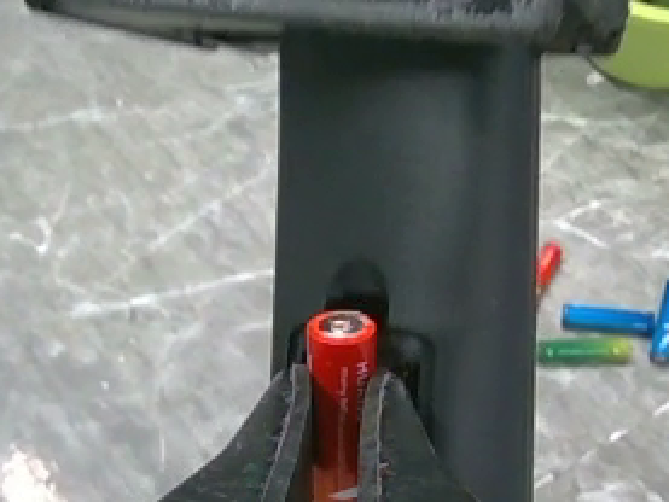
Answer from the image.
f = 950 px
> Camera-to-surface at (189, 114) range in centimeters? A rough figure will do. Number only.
56
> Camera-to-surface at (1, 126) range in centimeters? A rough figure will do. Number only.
57
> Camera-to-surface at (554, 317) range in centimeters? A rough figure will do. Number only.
46
